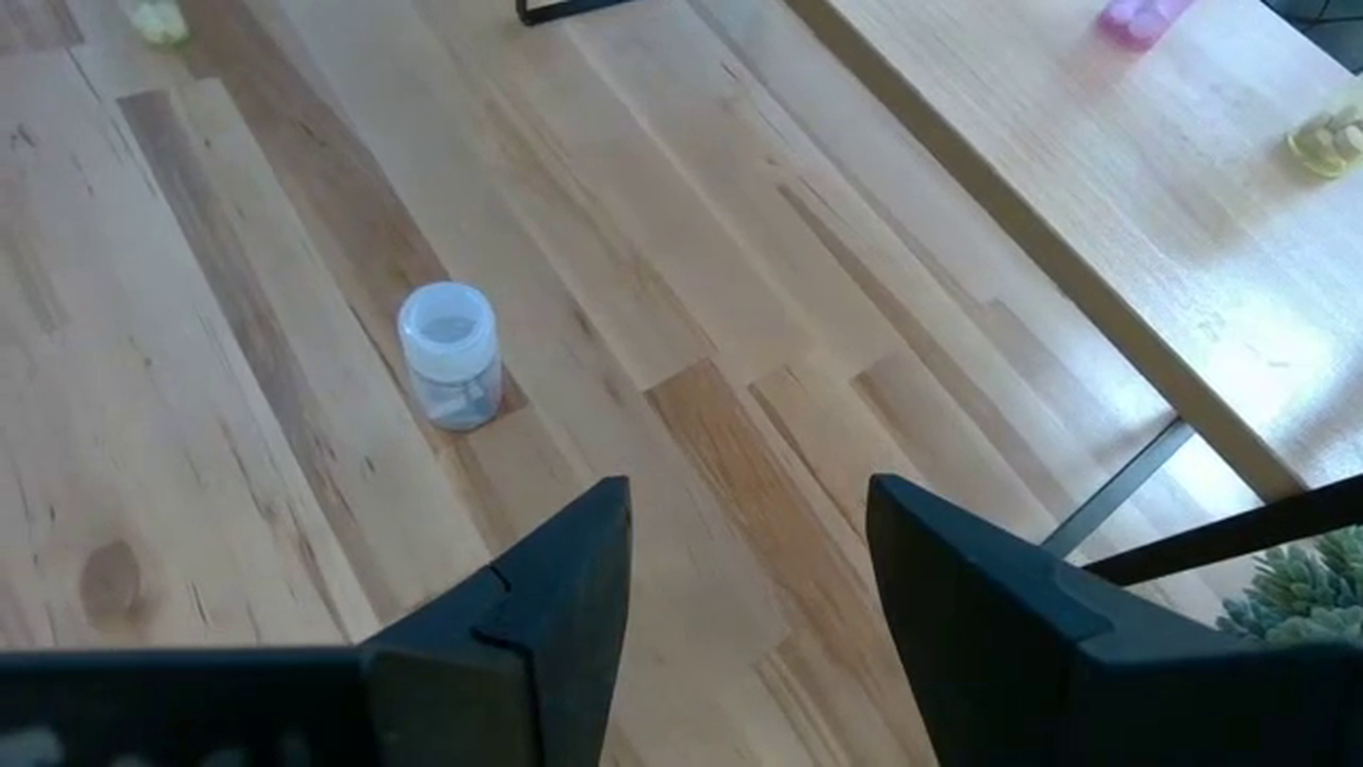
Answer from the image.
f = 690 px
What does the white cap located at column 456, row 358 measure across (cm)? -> Probably around 3.1 centimeters.
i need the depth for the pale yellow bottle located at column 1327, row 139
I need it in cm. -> 22.9 centimeters.
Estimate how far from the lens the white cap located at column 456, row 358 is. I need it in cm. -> Somewhere near 23.4 centimeters.
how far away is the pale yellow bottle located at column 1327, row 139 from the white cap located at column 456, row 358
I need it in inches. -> It's about 11.9 inches.
